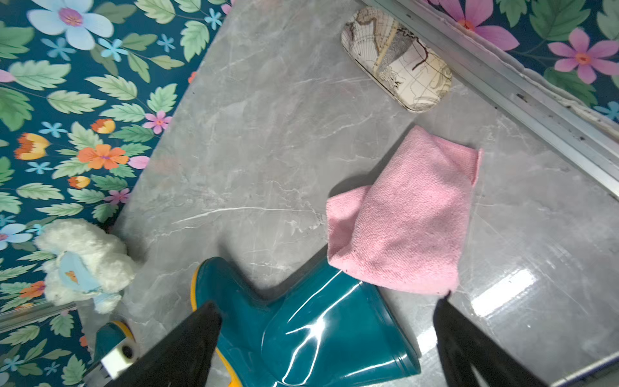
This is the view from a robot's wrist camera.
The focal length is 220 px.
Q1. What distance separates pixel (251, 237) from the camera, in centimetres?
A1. 39.5 centimetres

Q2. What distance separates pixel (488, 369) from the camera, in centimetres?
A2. 6.4 centimetres

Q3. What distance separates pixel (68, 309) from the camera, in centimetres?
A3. 71.5 centimetres

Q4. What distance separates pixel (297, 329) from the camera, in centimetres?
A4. 31.9 centimetres

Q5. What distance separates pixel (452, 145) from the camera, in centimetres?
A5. 26.0 centimetres

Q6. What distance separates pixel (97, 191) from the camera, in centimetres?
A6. 54.0 centimetres

